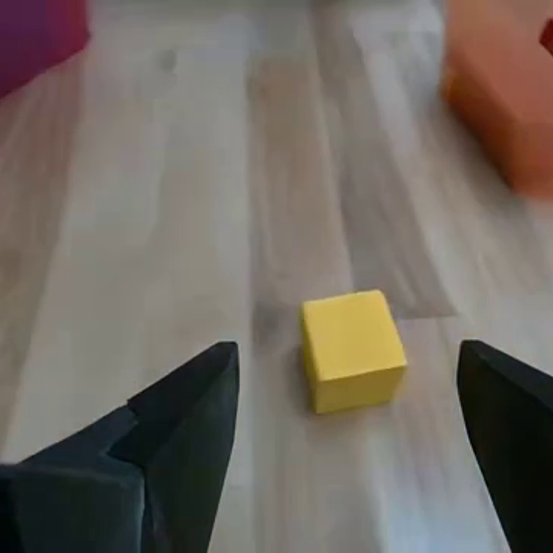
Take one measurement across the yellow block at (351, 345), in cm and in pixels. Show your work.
Real size ≈ 3.8 cm
Endpoints: (343, 295), (362, 404)
Size in pixels = √((362 - 343)² + (404 - 295)²) = 111 px
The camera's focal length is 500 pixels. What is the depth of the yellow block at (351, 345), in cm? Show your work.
Depth = focal length × real size / size in pixels = 500 × 3.8 / 111 = 17.1 cm
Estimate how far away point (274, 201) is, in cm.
23.9
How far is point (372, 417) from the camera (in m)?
0.179
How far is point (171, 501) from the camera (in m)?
0.067
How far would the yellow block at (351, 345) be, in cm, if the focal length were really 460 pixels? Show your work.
Depth = focal length × real size / size in pixels = 460 × 3.8 / 111 = 15.7 cm
